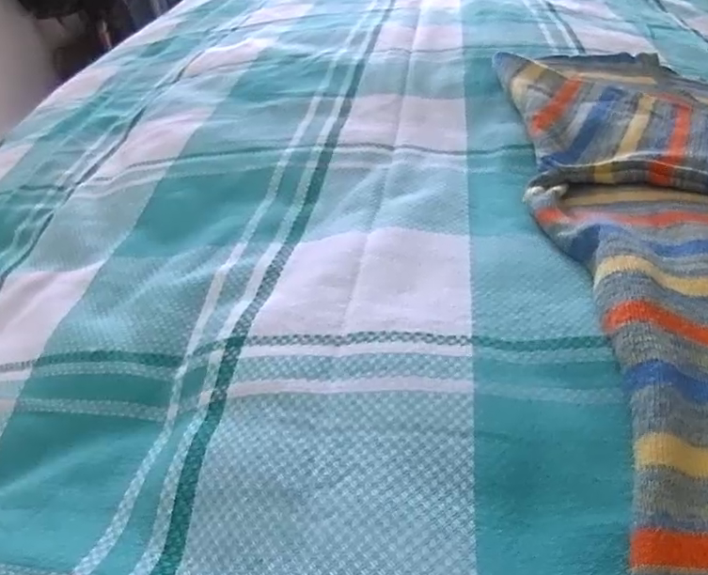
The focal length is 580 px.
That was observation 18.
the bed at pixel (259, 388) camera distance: 17.1 cm
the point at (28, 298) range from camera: 25.7 cm
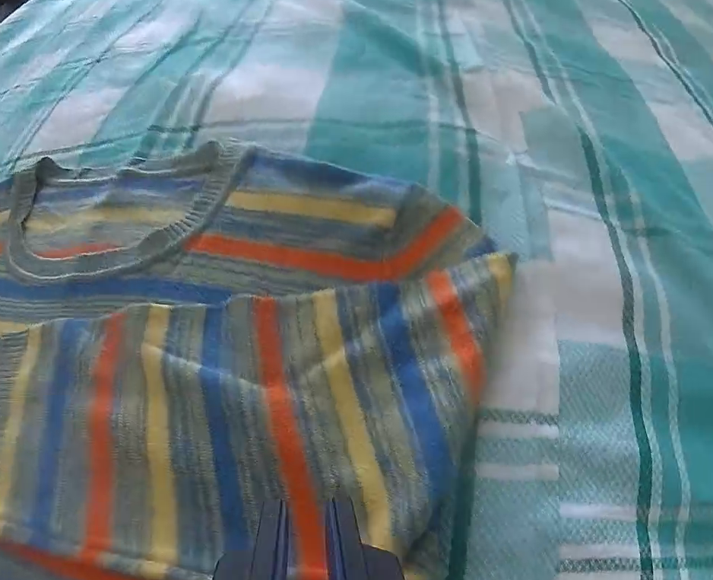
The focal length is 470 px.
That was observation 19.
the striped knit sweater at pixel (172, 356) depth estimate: 19.3 cm
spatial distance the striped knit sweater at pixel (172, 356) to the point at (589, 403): 18.1 cm
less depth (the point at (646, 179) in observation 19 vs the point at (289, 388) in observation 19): the point at (289, 388) in observation 19
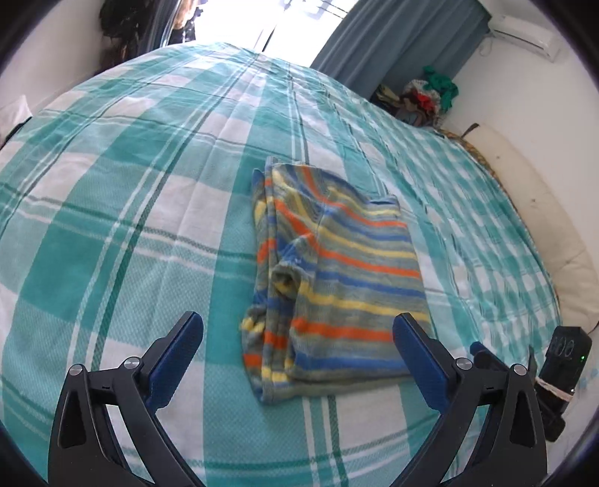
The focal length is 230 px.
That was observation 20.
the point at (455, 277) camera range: 37.1 cm
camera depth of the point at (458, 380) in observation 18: 16.2 cm
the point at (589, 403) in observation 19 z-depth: 17.8 cm
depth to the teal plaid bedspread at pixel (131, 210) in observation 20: 16.8 cm
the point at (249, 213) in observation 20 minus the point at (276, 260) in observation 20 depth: 4.1 cm
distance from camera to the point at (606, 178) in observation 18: 25.9 cm
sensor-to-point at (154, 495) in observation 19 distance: 15.7 cm
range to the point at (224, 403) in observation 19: 17.9 cm
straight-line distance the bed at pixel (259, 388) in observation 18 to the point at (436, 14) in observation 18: 49.1 cm
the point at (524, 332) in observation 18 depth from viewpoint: 17.9 cm
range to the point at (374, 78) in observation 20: 156.1 cm
